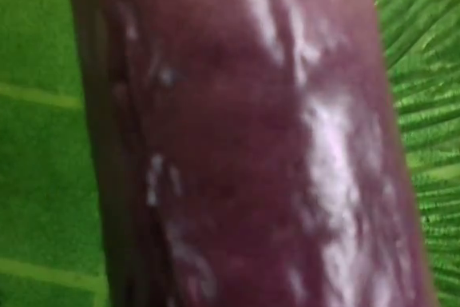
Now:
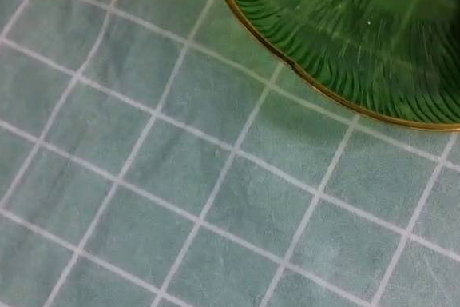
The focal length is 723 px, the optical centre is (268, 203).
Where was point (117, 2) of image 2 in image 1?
out of view
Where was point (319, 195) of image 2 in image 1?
out of view
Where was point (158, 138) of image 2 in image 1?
out of view
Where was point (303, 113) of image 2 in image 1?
out of view
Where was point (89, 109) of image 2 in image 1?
out of view
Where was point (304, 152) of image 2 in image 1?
out of view
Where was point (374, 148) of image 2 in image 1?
out of view
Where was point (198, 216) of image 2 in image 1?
out of view
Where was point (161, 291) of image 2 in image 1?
out of view
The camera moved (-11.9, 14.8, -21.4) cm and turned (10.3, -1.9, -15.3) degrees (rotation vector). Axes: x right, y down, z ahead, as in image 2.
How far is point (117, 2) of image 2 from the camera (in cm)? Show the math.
Same point in image 1: out of view, so can't triangulate
Depth ≈ 38.7 cm
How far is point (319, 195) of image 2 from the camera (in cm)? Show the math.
Same point in image 1: out of view, so can't triangulate
Depth ≈ 35.8 cm
